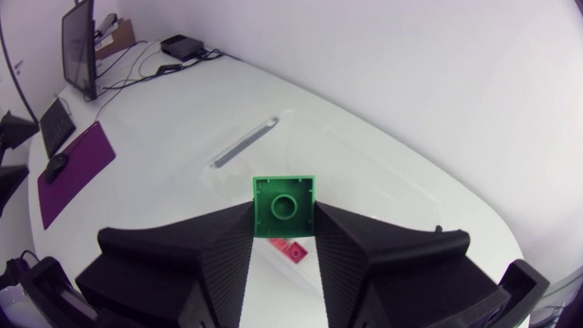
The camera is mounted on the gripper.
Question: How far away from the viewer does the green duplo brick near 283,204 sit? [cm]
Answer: Seen from the camera, the green duplo brick near 283,204 lies at a depth of 10.3 centimetres.

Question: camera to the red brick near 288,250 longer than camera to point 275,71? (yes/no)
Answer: no

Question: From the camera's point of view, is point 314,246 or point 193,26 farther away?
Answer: Between point 193,26 and point 314,246, the greater distance from the camera belongs to point 193,26.

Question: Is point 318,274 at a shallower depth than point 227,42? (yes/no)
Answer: yes

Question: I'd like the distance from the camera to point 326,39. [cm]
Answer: Looking through the camera, point 326,39 is about 50.6 centimetres away.

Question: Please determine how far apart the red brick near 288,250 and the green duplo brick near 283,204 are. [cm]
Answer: The red brick near 288,250 and the green duplo brick near 283,204 are 27.1 centimetres apart.

